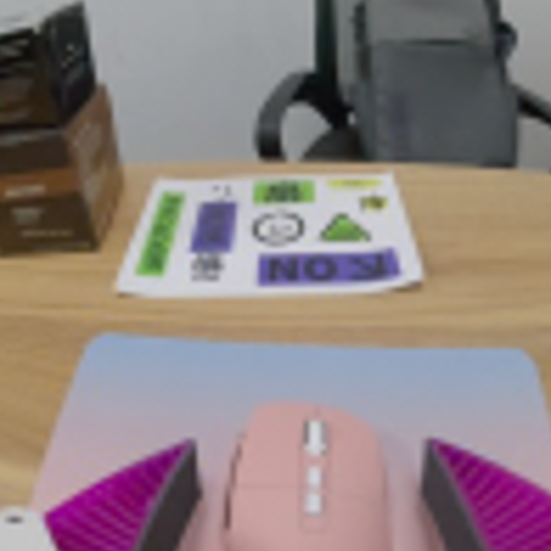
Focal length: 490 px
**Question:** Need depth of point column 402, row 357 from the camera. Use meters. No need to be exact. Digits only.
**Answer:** 0.27

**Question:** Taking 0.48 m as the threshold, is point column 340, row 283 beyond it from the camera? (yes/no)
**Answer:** No

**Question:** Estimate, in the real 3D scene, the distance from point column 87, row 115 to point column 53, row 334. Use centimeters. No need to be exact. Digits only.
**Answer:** 16

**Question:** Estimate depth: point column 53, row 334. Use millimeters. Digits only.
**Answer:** 295

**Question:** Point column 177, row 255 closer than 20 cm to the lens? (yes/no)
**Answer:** No

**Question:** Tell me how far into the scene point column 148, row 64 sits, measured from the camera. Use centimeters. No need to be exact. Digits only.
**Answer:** 156

